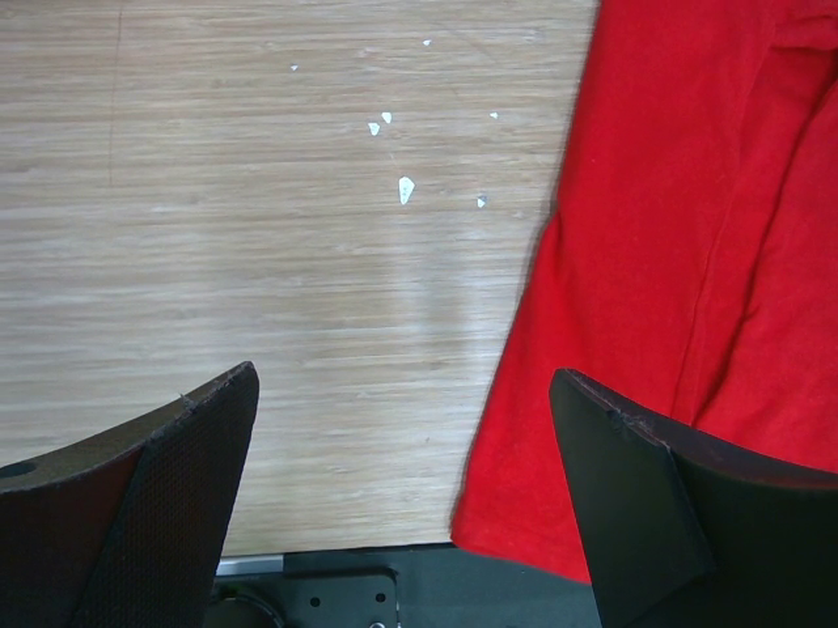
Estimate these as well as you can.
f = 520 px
What's the left-right separation from the fingertips to the small white scrap @ [406, 186]? A rough figure will do. Tell me briefly.
It comes to 3 mm left.
depth from camera for the small white scrap @ [406, 186]
A rough figure will do. Tell me briefly.
Maybe 313 mm.
What's the sideways correction so the jaws line up with the red cloth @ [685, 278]? A rough figure will do. Tell me briefly.
171 mm right to line up with the red cloth.
